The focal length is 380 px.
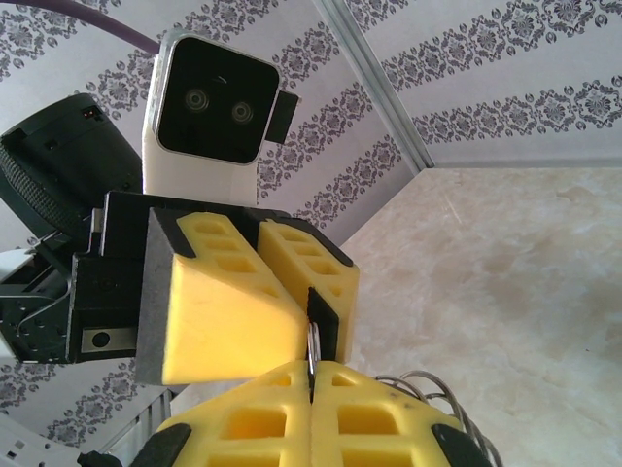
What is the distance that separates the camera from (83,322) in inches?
5.63

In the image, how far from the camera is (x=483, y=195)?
62.9cm

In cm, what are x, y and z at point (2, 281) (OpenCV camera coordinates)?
(-19.4, 2.8, 23.7)

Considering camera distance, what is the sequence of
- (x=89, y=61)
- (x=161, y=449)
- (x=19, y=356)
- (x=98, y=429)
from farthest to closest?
(x=98, y=429) > (x=89, y=61) > (x=19, y=356) > (x=161, y=449)

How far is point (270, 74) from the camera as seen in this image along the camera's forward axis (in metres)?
0.150

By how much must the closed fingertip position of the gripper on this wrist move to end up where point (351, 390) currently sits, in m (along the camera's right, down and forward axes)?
(0.007, -0.005, -0.018)

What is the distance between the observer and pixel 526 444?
31.1cm

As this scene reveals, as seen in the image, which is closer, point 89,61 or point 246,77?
point 246,77

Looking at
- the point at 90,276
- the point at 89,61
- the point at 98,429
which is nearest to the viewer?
the point at 90,276

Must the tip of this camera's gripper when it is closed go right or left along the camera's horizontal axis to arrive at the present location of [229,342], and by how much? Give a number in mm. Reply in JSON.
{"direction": "left", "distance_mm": 21}

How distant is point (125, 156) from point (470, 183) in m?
0.616

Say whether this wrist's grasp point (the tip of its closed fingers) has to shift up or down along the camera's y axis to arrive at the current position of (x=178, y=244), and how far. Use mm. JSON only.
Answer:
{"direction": "up", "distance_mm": 33}

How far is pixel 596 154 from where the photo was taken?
548mm

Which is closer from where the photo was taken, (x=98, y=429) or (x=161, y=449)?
(x=161, y=449)

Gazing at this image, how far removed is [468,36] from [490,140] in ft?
0.628

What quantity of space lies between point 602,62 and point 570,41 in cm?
4.7

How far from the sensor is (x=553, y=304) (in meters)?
0.396

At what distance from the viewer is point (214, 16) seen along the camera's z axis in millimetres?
679

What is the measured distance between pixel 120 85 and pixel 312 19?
15.08 inches

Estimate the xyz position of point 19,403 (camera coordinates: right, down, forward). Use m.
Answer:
(-0.506, 0.287, 0.657)

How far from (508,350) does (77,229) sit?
392 millimetres

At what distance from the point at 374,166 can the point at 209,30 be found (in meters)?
0.426

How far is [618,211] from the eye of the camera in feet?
1.434

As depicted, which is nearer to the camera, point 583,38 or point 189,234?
point 189,234

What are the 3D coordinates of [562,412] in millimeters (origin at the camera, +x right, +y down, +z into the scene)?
(208, 144, 313)

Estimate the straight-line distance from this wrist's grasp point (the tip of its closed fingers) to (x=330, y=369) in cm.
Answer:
1.1

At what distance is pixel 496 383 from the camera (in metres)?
0.366
